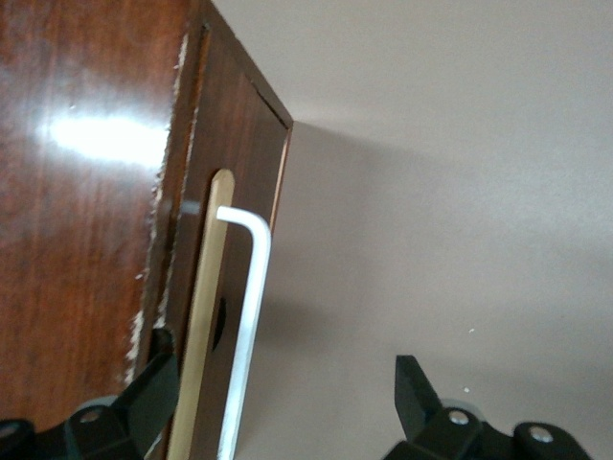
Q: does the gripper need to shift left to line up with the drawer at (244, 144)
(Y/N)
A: Y
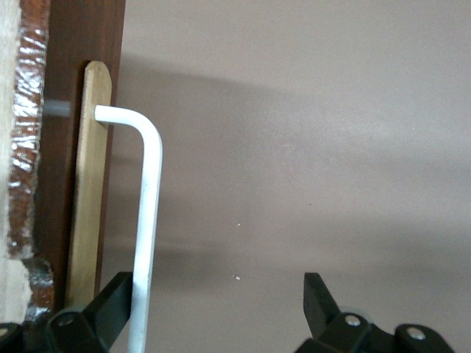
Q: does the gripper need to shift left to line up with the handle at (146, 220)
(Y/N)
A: Y
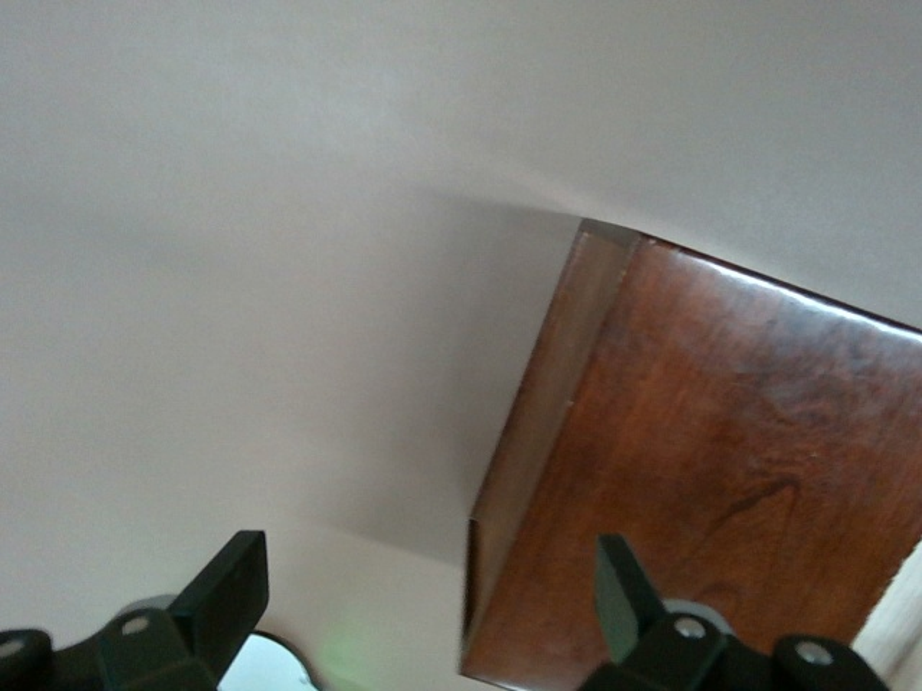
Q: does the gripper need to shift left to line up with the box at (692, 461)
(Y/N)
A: N
